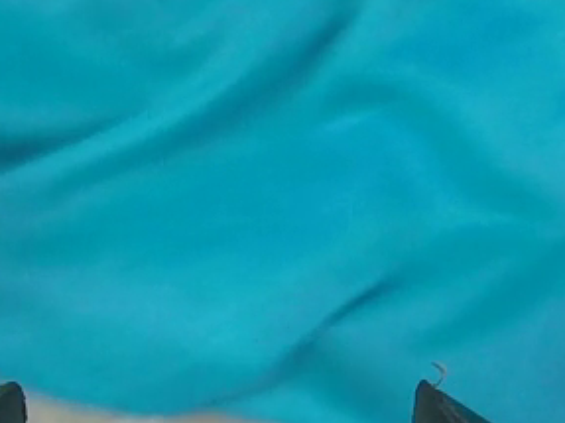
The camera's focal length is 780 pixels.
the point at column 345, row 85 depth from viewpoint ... 252 millimeters.
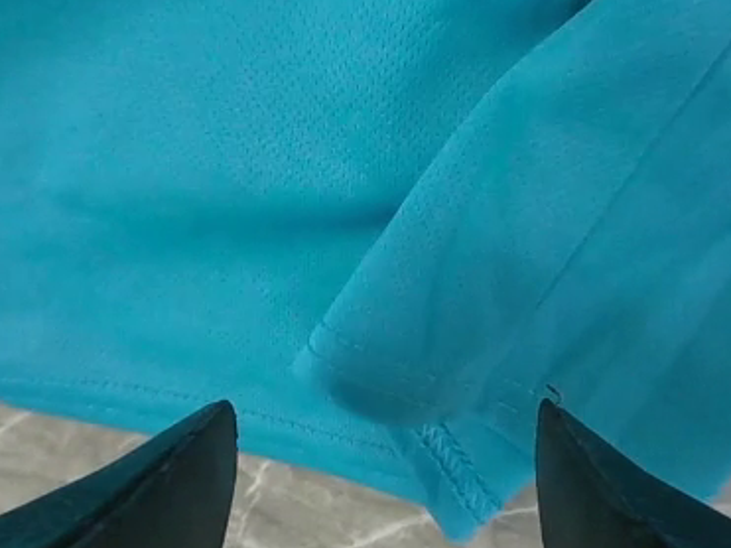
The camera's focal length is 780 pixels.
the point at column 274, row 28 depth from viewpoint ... 154 millimeters.
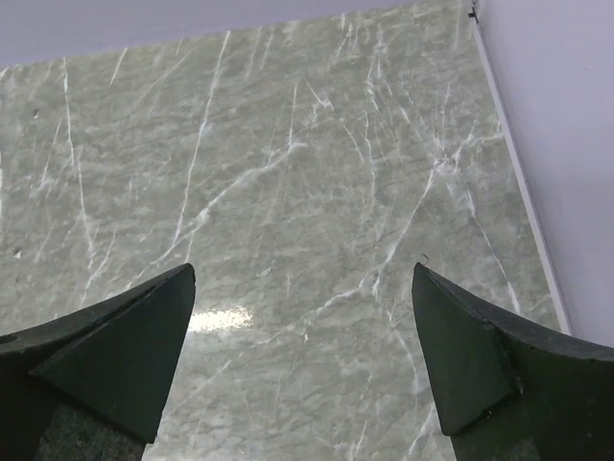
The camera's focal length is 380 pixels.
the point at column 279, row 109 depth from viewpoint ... 482 millimeters.
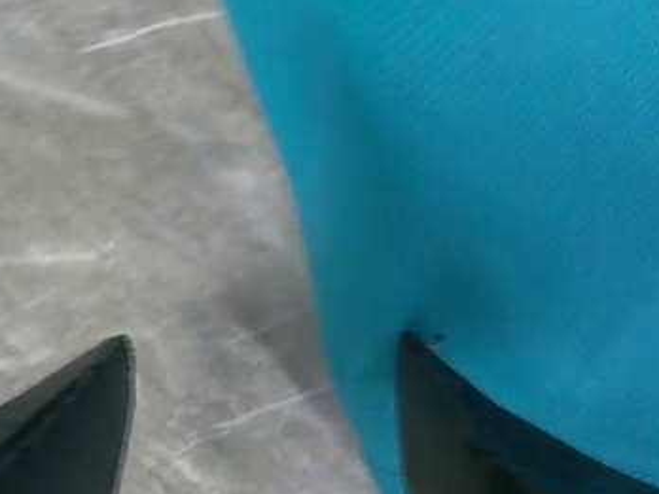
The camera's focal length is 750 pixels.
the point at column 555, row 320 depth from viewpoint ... 156 millimeters.
